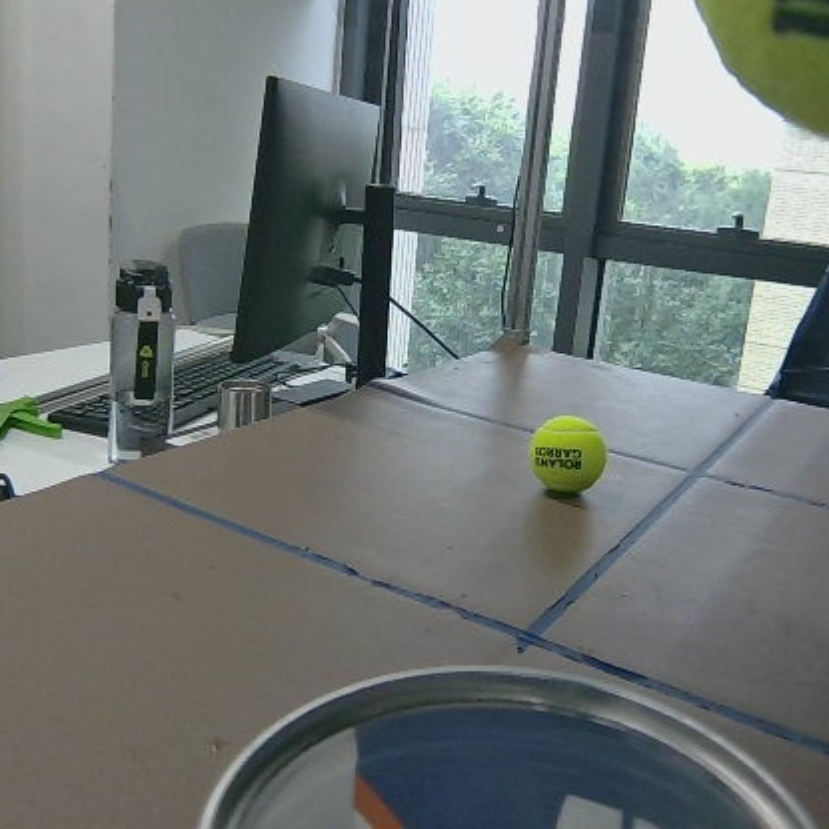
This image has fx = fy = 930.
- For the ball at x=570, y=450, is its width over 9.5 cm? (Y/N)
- N
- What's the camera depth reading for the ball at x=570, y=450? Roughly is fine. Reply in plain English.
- It's about 80 cm away.
